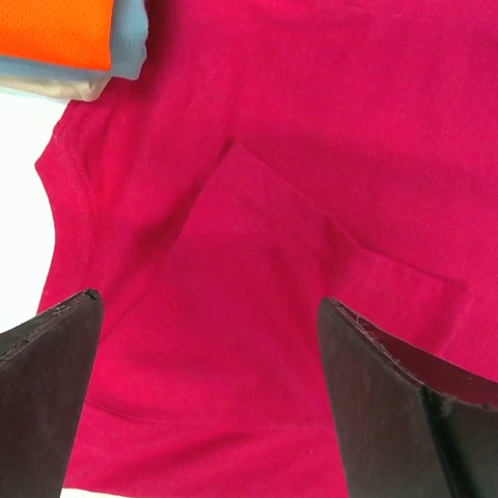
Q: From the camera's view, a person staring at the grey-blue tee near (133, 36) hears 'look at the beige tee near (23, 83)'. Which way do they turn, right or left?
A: left
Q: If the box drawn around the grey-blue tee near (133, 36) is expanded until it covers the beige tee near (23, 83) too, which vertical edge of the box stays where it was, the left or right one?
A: right
